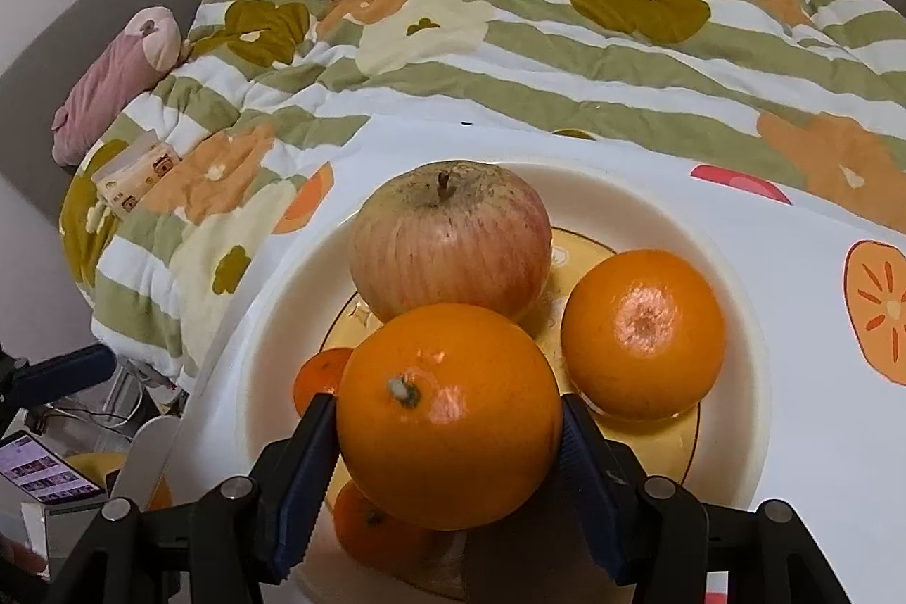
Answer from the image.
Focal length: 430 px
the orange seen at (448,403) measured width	0.056 m
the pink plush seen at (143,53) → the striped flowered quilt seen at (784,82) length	1.122 m
